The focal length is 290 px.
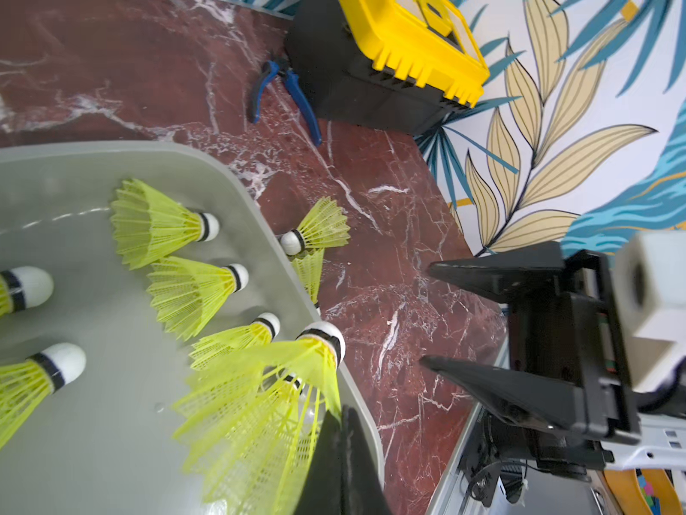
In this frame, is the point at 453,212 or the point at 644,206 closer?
the point at 644,206

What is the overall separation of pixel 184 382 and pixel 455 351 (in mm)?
426

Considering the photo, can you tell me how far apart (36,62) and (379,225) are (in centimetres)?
42.2

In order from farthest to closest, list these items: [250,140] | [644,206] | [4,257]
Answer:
[644,206] > [250,140] > [4,257]

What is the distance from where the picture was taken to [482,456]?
1.428ft

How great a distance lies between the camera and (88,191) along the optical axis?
8.71 inches

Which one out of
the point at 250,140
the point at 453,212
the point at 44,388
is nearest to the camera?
the point at 44,388

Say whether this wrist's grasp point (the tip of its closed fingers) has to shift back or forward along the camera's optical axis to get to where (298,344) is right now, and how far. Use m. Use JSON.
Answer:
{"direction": "forward", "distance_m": 0.033}

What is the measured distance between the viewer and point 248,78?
403 millimetres

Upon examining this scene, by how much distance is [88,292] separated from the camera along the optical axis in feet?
0.717

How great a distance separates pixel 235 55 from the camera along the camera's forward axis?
40.3cm

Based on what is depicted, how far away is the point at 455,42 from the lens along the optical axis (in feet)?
1.573

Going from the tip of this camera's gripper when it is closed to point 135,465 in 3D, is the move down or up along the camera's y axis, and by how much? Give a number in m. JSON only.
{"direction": "down", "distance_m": 0.090}

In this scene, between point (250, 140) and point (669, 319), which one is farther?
point (250, 140)

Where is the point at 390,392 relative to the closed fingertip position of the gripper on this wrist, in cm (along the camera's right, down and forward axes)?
(6.4, 11.7, 28.8)

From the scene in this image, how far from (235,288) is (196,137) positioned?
17.6 centimetres

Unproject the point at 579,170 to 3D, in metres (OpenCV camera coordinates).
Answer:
(0.452, -0.156, 0.555)

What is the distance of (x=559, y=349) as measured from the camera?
173 millimetres

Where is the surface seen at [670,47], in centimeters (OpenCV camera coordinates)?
(50.1, -30.1, 44.5)

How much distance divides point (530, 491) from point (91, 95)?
2.609ft

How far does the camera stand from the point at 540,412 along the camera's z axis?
0.152 m

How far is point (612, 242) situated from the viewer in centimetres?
56.1

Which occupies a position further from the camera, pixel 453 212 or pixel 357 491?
pixel 453 212

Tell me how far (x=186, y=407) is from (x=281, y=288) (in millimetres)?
119

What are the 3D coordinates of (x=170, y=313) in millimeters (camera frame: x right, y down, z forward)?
(-147, 45, 245)

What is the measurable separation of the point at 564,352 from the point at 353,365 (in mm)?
235

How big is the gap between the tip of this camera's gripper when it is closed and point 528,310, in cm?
17.8
